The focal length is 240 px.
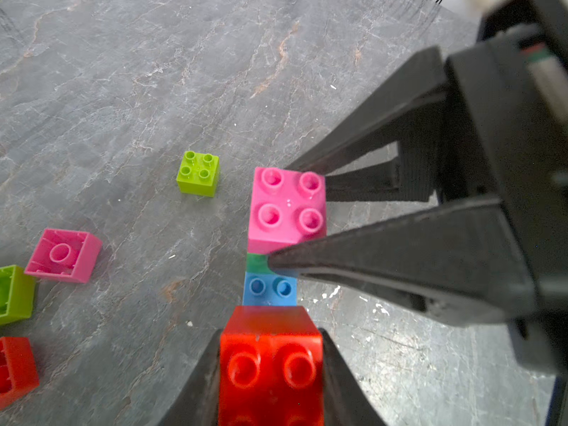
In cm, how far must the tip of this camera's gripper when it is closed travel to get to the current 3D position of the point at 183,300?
11.6

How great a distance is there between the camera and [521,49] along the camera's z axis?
0.233 ft

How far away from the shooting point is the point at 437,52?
3.16 inches

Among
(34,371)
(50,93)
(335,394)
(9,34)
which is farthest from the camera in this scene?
(9,34)

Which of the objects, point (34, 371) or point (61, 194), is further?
point (61, 194)

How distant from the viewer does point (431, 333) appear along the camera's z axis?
0.21 metres

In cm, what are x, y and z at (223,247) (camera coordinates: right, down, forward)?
(-5.3, 2.9, 20.5)

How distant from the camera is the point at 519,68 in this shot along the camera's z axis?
0.224ft

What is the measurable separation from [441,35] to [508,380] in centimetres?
46.4

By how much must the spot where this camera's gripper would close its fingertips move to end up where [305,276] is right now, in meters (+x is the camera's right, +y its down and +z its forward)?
(0.015, -0.024, 0.012)

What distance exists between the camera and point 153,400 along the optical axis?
15.4cm

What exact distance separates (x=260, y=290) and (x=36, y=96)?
1.033ft

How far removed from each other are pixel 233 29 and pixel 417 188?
1.147 ft

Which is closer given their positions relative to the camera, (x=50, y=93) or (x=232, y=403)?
(x=232, y=403)

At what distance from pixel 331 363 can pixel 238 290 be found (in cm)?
13.0

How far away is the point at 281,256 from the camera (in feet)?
0.32

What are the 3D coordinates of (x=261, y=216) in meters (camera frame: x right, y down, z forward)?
(-0.009, 0.001, 0.093)

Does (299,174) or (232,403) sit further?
(299,174)

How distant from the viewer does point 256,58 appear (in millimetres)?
320

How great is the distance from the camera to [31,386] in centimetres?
13.8

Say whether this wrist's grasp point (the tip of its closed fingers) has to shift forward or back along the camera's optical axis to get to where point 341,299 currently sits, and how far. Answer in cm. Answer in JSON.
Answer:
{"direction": "forward", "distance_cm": 11.0}

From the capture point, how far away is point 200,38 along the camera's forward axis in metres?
0.32

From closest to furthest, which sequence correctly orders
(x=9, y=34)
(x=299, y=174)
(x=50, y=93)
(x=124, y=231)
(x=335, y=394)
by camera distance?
(x=335, y=394), (x=299, y=174), (x=124, y=231), (x=50, y=93), (x=9, y=34)

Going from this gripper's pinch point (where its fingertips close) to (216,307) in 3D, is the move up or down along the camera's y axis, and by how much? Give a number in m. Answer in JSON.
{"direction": "down", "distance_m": 0.019}

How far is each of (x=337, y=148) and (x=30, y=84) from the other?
0.35m

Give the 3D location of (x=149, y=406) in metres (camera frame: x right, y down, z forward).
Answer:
(-0.090, 0.121, 0.153)

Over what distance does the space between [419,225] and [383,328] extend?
6.48 inches
